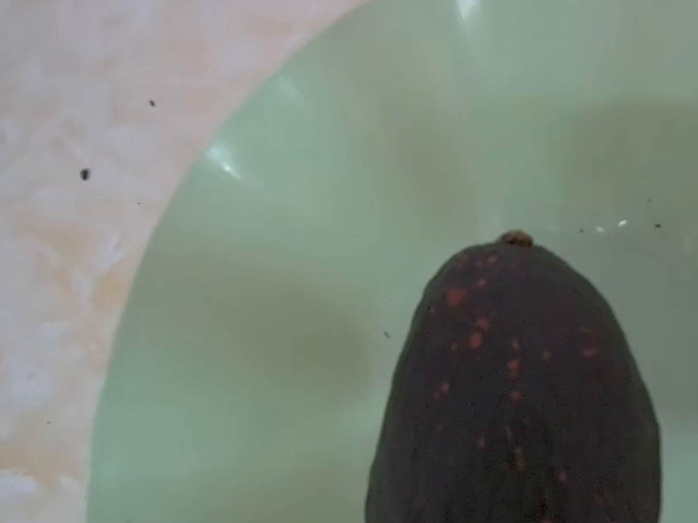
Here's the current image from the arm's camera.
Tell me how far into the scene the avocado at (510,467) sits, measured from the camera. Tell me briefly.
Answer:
The distance from the camera to the avocado at (510,467) is 6.9cm.
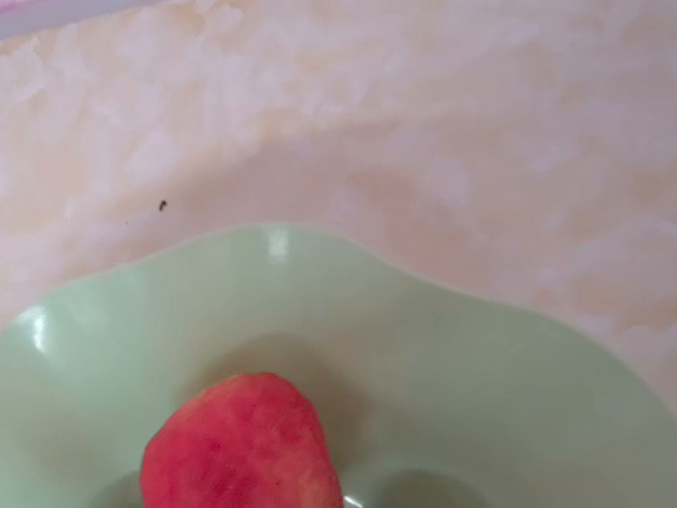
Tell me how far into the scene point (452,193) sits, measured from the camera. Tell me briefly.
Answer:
The distance from the camera to point (452,193) is 21.2cm.
